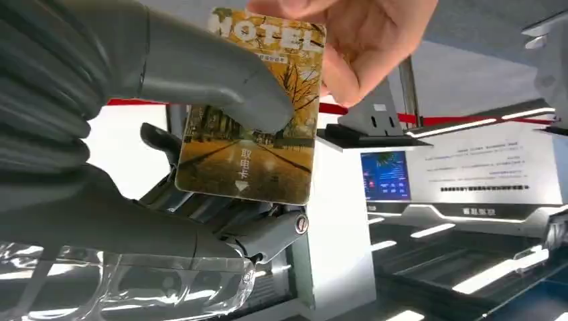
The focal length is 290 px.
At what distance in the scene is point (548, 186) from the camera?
4.029 metres

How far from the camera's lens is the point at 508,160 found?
4.385 meters

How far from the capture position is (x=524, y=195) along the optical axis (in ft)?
13.936

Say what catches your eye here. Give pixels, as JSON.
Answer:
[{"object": "yellow hotel card", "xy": [258, 164]}]
